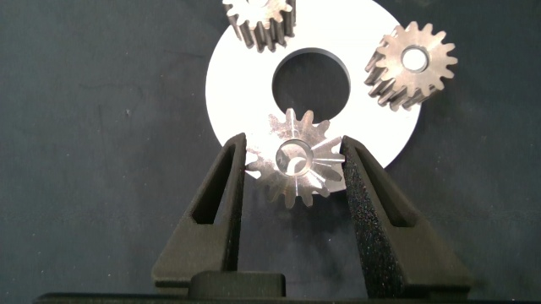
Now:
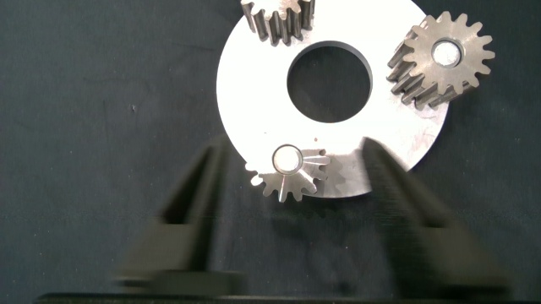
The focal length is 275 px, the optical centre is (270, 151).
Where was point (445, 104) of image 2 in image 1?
[417, 105]
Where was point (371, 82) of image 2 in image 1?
[349, 85]
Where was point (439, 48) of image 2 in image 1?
[407, 55]
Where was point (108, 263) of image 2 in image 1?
[105, 259]
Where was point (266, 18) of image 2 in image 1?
[251, 28]
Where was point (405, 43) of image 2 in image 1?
[377, 50]
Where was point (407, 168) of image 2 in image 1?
[384, 165]
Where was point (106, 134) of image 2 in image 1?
[101, 137]
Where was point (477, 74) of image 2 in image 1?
[442, 78]
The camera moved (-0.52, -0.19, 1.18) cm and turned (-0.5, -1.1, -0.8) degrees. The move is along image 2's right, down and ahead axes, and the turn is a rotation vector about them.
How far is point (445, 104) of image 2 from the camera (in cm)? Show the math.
Match in image 1: (417, 105)
Lens distortion: small
Corrected for the turn = (417, 105) rotated by (0.5, 1.1, 0.8) degrees = (425, 104)
Disparity in x = 425 - 445 = -20 px
Pixels from centre = 425 - 270 = 155 px
Depth = (focal length * move right - pixels from centre * move ahead) / disparity = (275 * (-0.52) - 155 * 1.18) / (-20) = (-143 - 182.9) / (-20) = -325.9 / (-20) = 16.3 cm
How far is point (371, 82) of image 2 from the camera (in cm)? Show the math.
Match in image 1: (349, 85)
Lens distortion: small
Corrected for the turn = (349, 85) rotated by (0.5, 1.1, 0.8) degrees = (356, 83)
Disparity in x = 356 - 371 = -15 px
Pixels from centre = 356 - 270 = 86 px
Depth = (focal length * move right - pixels from centre * move ahead) / disparity = (275 * (-0.52) - 86 * 1.18) / (-15) = (-143 - 101.48) / (-15) = -244.48 / (-15) = 16.3 cm
